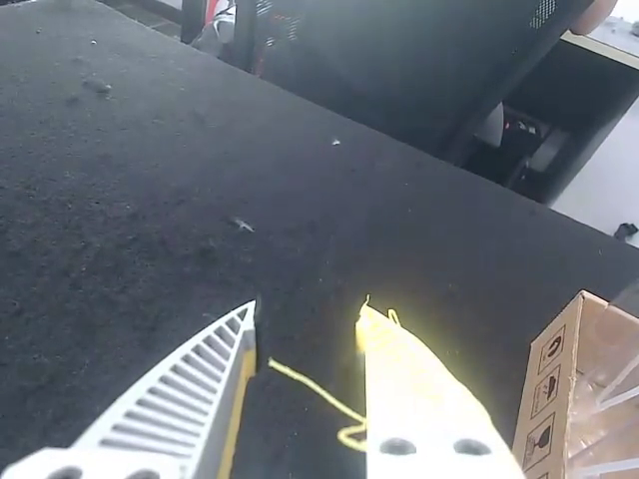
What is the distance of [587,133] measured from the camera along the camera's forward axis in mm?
1120

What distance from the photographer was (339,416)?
219 millimetres

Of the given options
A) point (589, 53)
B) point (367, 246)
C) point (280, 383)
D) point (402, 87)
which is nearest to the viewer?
point (280, 383)

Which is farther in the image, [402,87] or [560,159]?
[560,159]

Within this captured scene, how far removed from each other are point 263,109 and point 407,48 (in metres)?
0.247

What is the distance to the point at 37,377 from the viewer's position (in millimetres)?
195

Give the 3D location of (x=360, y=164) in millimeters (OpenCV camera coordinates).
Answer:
(46, -60, 393)

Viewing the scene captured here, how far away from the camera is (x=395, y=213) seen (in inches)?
13.91

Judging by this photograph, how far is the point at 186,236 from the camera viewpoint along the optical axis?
277 mm

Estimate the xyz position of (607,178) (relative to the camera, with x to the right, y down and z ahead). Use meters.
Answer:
(0.931, -0.173, 1.418)

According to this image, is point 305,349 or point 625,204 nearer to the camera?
point 305,349

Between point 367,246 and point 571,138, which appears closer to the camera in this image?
point 367,246

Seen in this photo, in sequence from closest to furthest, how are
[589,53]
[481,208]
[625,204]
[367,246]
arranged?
[367,246] → [481,208] → [589,53] → [625,204]

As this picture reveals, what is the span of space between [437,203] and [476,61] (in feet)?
0.869

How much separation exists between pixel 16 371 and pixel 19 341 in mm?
15

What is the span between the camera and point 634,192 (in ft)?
4.617

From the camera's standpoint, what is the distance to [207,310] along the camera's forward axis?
0.793ft

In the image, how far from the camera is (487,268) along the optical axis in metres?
0.333

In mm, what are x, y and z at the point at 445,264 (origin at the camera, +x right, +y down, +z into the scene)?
(98, 22, 323)

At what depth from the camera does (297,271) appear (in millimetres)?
279

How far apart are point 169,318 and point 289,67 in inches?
19.50

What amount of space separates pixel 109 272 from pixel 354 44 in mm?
461

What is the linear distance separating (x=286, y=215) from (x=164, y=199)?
8.1 centimetres
